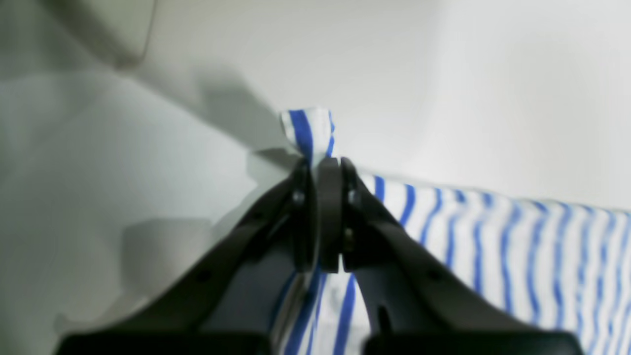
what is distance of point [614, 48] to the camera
18.6 cm.

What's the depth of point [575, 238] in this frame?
16.7 cm.

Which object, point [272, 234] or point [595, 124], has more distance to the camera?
Point [595, 124].

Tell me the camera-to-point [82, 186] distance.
15.4 cm.

